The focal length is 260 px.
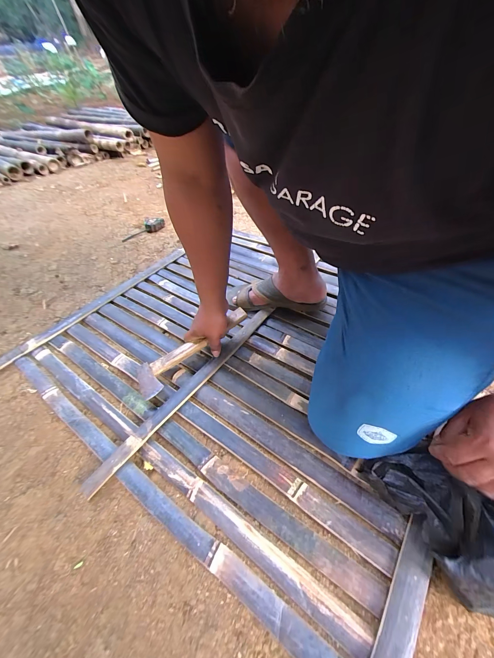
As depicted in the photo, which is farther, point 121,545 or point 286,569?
point 121,545

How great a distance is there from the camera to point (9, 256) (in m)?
1.009

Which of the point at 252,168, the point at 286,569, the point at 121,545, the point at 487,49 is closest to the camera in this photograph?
the point at 487,49

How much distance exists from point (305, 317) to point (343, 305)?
0.306m

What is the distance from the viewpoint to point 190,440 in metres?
0.474

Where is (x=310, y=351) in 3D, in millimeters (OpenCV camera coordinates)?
(144, 52, 593)

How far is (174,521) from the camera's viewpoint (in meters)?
0.390

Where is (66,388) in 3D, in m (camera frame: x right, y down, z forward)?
(-0.399, 0.133, 0.576)

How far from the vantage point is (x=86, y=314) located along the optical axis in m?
0.731

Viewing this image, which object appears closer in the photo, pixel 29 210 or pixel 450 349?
pixel 450 349

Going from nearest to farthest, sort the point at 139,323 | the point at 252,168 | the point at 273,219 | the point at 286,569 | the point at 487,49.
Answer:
1. the point at 487,49
2. the point at 252,168
3. the point at 286,569
4. the point at 273,219
5. the point at 139,323

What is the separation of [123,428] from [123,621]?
0.848 feet

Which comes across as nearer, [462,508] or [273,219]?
[462,508]

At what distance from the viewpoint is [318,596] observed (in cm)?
32.9

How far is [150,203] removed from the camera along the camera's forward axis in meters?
1.339

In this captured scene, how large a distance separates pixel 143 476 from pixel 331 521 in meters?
0.303

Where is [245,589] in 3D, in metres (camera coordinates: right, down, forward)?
(-0.003, 0.337, 0.336)

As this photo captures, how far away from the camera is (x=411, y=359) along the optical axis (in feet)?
0.949

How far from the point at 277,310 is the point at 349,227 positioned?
47.8cm

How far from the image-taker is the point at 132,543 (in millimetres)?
385

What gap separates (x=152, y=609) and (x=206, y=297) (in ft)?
1.488

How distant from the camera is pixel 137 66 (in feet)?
0.793

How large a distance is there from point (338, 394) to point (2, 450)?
629 mm
